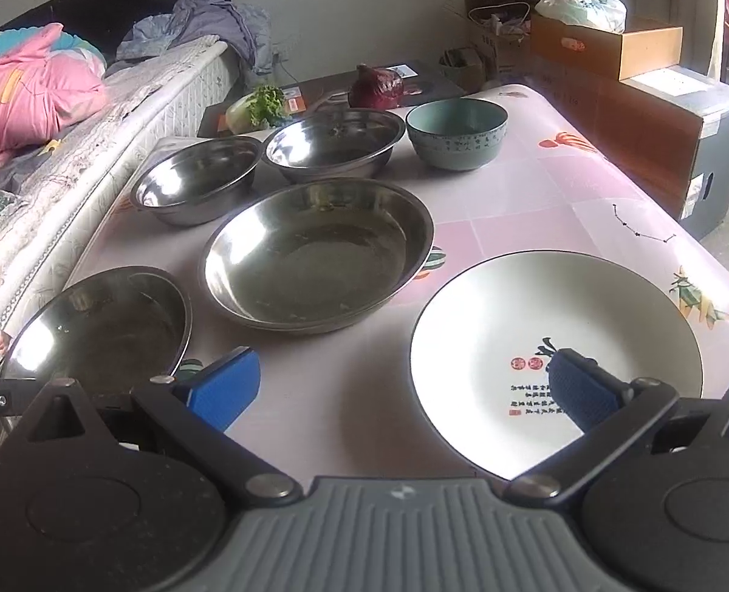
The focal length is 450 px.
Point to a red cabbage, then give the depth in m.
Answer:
[376, 87], 0.708 m

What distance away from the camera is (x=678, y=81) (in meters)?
0.837

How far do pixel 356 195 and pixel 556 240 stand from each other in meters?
0.188

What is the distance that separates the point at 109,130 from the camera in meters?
0.718

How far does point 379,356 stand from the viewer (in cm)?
31.4

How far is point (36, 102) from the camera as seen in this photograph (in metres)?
0.696

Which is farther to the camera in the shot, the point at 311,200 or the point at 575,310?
the point at 311,200

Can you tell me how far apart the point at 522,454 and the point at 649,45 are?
1.110 meters

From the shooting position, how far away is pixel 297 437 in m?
0.275

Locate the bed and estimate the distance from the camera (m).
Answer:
[32, 119], 0.703 m

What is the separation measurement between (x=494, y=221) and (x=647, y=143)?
0.751 meters

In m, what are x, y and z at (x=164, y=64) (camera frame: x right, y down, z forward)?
(-0.602, -0.654, 1.107)

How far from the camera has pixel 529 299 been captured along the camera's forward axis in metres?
0.308

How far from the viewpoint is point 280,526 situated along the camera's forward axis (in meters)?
0.052

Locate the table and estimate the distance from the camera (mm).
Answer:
(609, 192), 409 mm

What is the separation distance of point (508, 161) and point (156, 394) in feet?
1.565

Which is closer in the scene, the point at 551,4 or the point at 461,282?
the point at 461,282

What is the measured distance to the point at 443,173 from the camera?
18.96 inches

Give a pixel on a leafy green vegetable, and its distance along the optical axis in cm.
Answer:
(260, 107), 71.8 cm

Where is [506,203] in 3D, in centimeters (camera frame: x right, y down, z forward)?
(13.8, -8.9, 42.1)

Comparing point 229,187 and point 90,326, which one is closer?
point 90,326
